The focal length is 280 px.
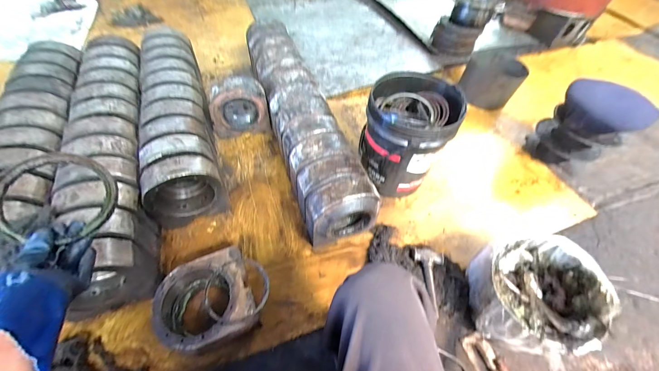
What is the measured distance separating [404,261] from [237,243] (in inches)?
22.37

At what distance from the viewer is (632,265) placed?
3.368 feet

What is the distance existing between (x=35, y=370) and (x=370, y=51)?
1.947 metres

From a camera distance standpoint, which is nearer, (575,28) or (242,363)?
(242,363)

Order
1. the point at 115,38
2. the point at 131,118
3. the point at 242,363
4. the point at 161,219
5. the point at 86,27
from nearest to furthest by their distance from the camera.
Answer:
the point at 242,363, the point at 161,219, the point at 131,118, the point at 115,38, the point at 86,27

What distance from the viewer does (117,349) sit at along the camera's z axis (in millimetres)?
757

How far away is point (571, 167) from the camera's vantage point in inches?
51.78

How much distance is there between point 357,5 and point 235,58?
4.103ft

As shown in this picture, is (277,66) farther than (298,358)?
Yes

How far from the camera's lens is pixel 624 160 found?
1.382 metres

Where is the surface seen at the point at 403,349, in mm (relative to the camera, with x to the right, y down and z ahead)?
(94, 209, 354)

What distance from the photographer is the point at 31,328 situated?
0.335m

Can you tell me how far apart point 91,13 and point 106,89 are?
1.562 metres

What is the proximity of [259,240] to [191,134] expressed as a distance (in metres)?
0.430

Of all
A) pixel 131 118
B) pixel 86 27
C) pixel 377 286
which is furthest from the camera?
pixel 86 27

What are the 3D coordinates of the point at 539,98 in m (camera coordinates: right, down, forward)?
(1.246, -0.516, 1.654)

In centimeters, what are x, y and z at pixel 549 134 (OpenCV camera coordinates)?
(102.0, -23.8, 128.7)

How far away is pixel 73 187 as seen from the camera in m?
0.779

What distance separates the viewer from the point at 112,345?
0.761 metres

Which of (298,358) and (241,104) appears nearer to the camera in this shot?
(298,358)

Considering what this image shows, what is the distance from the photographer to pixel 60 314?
1.268 ft

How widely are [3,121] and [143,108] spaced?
375 mm

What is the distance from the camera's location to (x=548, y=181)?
4.064 feet
